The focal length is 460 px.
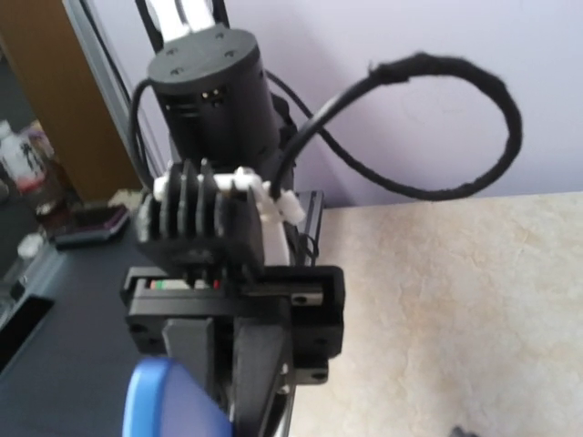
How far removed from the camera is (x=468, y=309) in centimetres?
54.3

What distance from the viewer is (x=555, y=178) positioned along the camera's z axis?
2.310ft

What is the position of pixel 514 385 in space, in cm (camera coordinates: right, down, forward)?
(24.3, 17.8, 45.1)

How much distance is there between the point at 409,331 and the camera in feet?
1.766

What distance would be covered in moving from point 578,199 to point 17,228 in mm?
2832

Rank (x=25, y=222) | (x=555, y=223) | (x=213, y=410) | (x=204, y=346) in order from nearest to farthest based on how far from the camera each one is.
1. (x=213, y=410)
2. (x=204, y=346)
3. (x=555, y=223)
4. (x=25, y=222)

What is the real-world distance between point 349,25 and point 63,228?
2.017 feet

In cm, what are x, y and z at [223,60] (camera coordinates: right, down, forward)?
(-2.9, -7.3, 20.7)

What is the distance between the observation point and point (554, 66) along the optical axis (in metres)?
0.587

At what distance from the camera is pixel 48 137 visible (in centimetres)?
157.0

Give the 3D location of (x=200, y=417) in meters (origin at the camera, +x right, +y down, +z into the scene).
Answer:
(-0.023, 0.053, 0.117)

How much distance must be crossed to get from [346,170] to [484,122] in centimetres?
23.2

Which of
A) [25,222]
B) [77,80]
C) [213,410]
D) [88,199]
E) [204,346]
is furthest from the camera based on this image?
[25,222]

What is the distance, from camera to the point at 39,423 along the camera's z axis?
531 mm

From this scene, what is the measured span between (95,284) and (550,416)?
668mm

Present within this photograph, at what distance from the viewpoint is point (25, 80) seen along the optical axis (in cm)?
142.9

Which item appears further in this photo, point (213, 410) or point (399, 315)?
point (399, 315)

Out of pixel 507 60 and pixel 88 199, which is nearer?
pixel 507 60

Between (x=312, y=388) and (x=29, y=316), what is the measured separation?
48.4 centimetres

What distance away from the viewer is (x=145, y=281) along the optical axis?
0.653 ft

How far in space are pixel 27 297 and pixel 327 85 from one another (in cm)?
60.6

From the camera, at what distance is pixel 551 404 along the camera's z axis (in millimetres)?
423

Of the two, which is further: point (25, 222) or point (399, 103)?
point (25, 222)
